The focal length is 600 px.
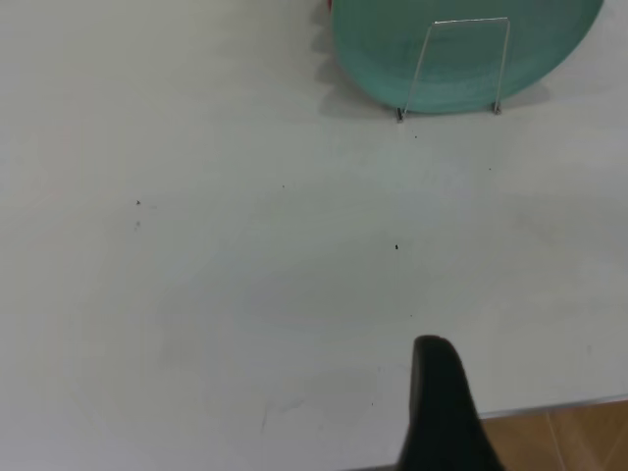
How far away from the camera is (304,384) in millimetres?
427

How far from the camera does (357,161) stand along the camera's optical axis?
507mm

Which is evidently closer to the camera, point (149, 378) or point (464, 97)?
point (149, 378)

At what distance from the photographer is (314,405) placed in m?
0.420

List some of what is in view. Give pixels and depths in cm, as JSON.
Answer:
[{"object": "wooden floor", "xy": [559, 442], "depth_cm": 40.8}, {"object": "green plate", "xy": [373, 50], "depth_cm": 48.7}]

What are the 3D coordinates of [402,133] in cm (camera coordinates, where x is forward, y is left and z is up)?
(51.8, -7.1, 9.4)

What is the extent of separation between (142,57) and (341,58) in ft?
0.658

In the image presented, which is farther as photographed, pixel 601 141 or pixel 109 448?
pixel 601 141

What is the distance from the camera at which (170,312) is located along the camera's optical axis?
1.489 ft

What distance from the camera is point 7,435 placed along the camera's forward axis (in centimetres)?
41.8

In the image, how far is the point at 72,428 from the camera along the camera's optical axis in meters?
0.419

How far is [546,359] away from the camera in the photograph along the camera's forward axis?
0.429m

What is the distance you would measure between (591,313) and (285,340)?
22.4 cm

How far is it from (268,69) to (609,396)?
387 millimetres

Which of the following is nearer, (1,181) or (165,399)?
(165,399)

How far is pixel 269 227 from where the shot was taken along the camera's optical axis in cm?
48.3

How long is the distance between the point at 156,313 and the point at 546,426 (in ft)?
0.946

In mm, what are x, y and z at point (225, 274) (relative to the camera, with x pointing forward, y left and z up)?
(466, 74, -25)
